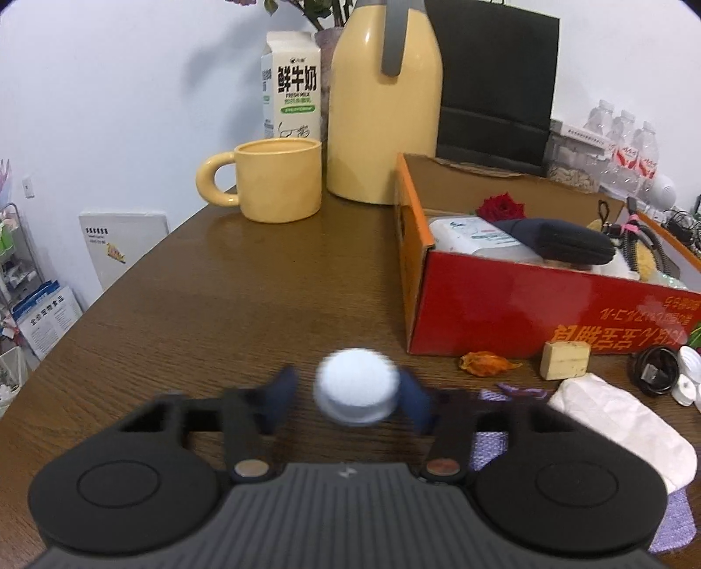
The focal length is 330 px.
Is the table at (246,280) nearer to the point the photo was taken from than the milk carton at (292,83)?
yes
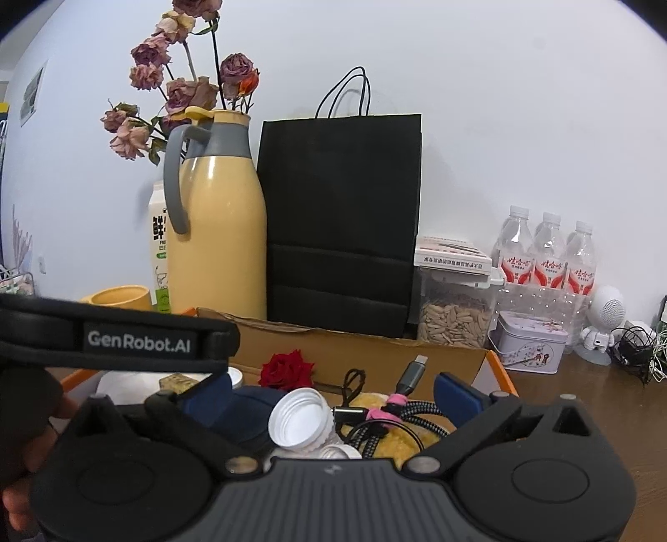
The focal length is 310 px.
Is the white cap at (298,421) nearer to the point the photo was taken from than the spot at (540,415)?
no
